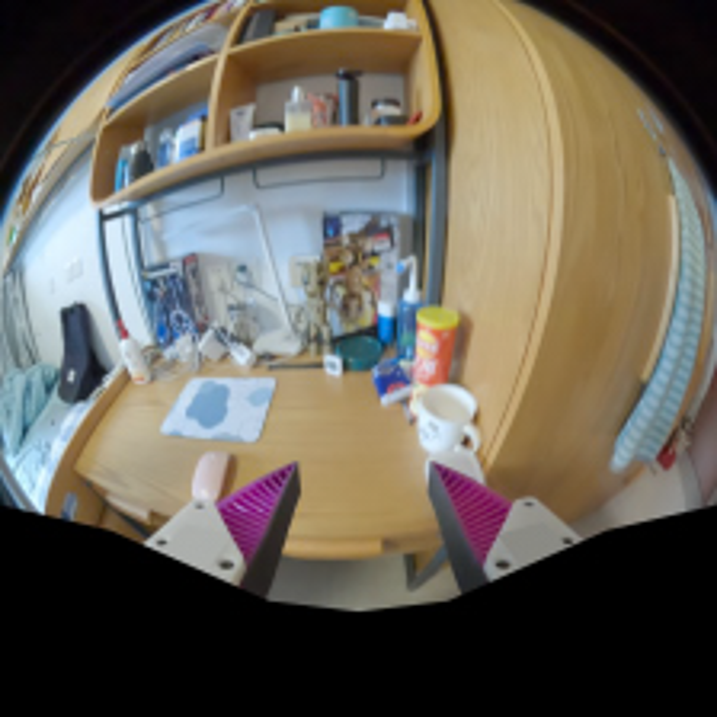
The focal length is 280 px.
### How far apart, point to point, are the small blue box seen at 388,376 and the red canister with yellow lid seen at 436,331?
~22.6 cm

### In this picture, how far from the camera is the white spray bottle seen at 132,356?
~60.9 cm

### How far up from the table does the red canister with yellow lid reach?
~21.5 cm

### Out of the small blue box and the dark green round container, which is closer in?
the small blue box

